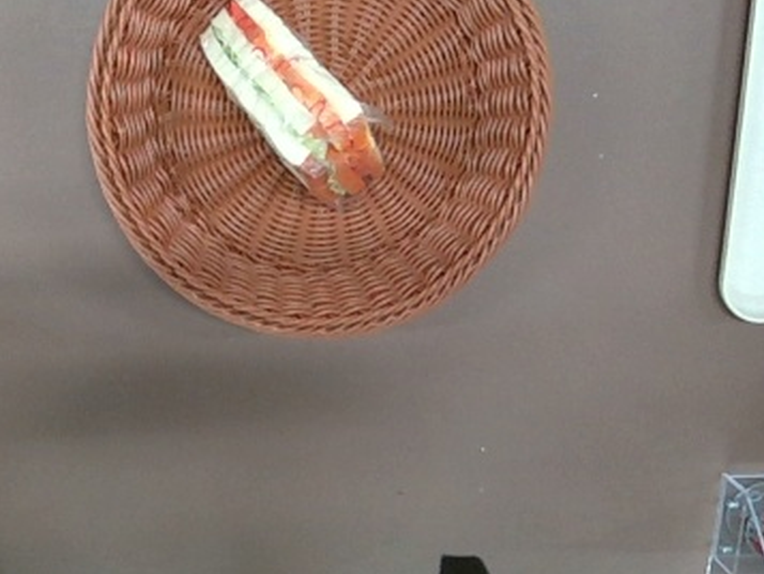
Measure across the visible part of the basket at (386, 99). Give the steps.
Physical span: about 28.8 cm
Edge pixels: (88, 99), (548, 99)
Span in the image = 548 - 88 = 460 px
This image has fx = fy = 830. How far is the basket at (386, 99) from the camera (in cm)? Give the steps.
Distance = focal length * physical span / span in the image = 830 * 28.8 / 460 = 52.0 cm
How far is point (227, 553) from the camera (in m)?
0.668
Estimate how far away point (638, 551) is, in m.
0.675
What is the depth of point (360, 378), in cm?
63.0
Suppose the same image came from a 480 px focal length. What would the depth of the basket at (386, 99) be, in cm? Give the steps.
Distance = focal length * physical span / span in the image = 480 * 28.8 / 460 = 30.1 cm
